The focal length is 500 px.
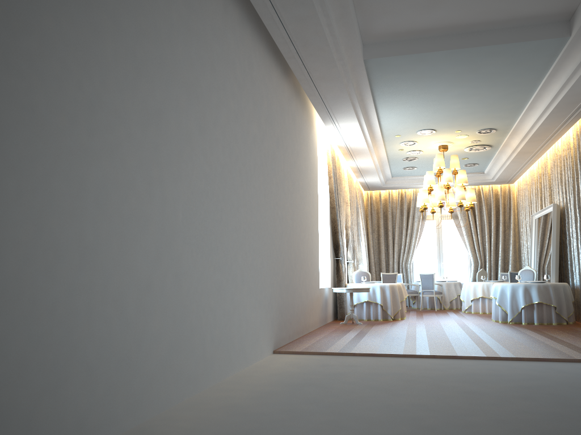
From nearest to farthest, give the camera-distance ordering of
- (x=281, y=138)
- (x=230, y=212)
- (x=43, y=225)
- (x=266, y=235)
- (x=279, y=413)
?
(x=43, y=225) → (x=279, y=413) → (x=230, y=212) → (x=266, y=235) → (x=281, y=138)

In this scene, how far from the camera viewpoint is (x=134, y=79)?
3603mm

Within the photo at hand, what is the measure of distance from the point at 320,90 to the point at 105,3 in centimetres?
535

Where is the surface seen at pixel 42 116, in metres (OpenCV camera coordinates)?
(-1.32, -0.54, 2.69)

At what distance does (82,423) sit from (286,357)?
147 inches

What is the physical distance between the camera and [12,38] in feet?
8.21

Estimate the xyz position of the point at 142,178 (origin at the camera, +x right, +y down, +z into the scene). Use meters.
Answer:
(-1.08, -0.29, 3.65)

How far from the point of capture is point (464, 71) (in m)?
8.25

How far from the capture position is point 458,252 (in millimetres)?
23504

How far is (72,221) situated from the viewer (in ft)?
9.48

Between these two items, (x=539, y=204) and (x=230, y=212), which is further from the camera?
(x=539, y=204)

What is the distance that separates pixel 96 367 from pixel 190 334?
1319mm

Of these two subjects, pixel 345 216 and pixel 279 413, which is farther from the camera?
pixel 345 216

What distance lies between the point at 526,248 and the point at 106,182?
49.2 feet

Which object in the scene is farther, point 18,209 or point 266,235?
point 266,235

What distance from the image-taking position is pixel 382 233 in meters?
17.6

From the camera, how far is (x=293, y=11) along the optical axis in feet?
19.2

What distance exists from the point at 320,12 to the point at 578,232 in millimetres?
7746

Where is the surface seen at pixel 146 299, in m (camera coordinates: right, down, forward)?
(-1.04, 0.60, 3.65)

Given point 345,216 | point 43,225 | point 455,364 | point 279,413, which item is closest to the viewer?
point 43,225

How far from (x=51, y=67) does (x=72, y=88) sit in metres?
0.18

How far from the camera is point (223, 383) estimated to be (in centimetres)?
484

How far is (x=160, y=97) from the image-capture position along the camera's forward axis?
3964mm
